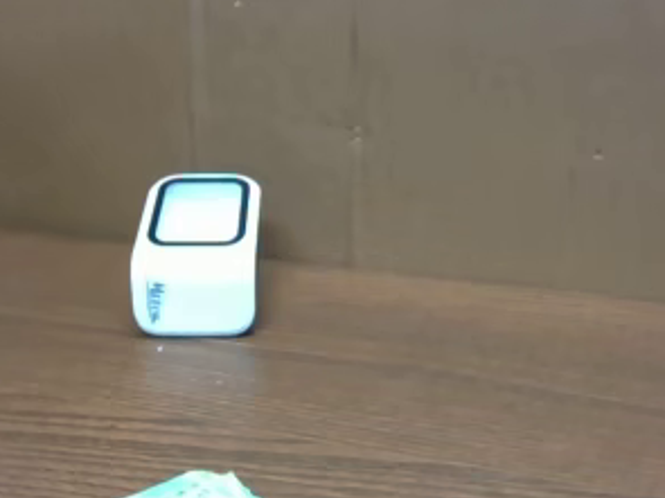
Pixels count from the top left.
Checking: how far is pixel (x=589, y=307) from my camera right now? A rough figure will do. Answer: Looks like 59 centimeters.
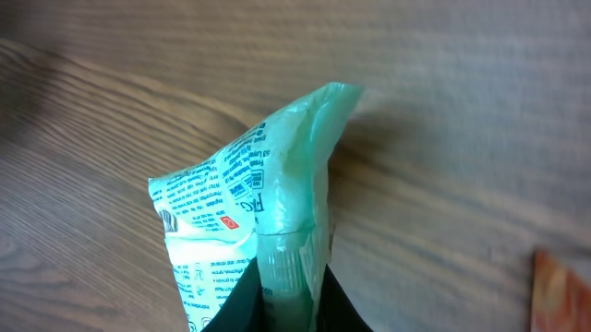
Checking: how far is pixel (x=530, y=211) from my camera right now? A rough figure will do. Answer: Looks like 13 centimeters.
